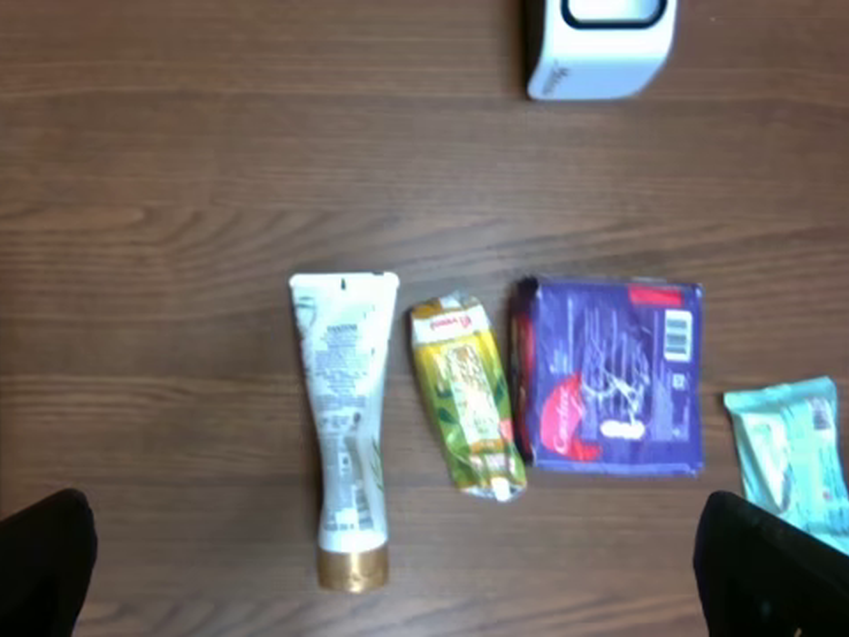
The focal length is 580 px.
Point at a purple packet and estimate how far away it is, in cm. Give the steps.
Position in the image: (605, 356)
Edges: (606, 282), (606, 473)
Span in pixels = 473 - 282 = 191 px
Real span: about 12.5 cm
Distance from the camera = focal length * real span / span in pixels = 580 * 12.5 / 191 = 38.0 cm
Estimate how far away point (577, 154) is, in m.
0.44
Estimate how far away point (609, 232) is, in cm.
43.8
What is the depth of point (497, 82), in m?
0.44
